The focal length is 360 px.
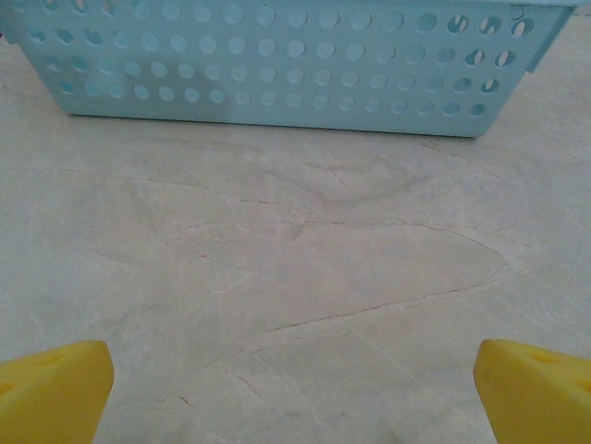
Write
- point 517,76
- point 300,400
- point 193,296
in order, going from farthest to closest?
point 517,76
point 193,296
point 300,400

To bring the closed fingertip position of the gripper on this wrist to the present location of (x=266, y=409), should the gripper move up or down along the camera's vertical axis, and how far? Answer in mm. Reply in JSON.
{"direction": "down", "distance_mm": 33}

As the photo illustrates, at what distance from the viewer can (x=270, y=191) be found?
0.195 m

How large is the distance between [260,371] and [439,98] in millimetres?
168

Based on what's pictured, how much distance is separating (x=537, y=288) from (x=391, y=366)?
82 mm

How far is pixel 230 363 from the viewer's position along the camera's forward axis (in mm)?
141

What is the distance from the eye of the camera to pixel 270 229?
0.180m

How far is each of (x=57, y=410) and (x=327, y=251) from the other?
12.2cm

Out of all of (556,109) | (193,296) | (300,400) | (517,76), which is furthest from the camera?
(556,109)

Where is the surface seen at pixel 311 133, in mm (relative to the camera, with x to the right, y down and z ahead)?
(13, -55, 225)

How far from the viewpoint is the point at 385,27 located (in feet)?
0.553

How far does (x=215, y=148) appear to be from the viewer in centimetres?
21.4

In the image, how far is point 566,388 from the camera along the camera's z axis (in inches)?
2.59

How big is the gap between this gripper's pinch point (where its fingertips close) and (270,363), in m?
0.054

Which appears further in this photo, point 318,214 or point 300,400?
point 318,214

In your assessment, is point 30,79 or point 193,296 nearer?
point 193,296

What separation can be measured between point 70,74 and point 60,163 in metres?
0.050

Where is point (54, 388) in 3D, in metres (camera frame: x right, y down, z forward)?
(-0.048, 0.033, 0.073)

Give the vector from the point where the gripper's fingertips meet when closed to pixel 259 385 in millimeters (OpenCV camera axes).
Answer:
(-12, 26, 44)

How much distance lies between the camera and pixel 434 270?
0.169 m

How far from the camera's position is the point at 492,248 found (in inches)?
6.99

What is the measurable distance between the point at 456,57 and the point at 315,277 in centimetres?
12.9

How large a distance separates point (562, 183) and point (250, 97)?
18.5 cm

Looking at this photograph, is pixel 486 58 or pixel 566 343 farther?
pixel 486 58

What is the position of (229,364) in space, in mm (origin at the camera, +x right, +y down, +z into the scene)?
(-24, 55, 141)

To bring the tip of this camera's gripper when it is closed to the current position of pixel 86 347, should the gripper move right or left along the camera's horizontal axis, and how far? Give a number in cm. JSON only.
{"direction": "left", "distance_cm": 4.9}

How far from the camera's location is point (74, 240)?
174 millimetres
